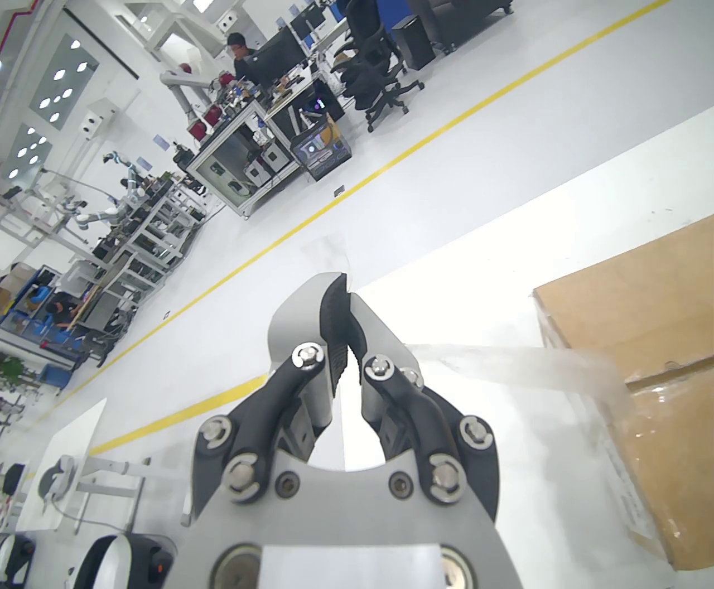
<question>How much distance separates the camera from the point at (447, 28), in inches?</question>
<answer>The depth is 100.1 inches.</answer>
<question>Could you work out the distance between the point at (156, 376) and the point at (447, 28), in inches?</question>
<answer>Best guess: 180.7 inches.</answer>
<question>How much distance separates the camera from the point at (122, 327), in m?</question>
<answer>The point at (122, 327) sits about 4.063 meters away.</answer>
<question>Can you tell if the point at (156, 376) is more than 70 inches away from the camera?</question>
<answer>yes</answer>
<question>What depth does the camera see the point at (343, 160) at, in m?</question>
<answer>Roughly 2.686 meters.</answer>
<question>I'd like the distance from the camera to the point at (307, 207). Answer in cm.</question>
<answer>257.8 centimeters.</answer>
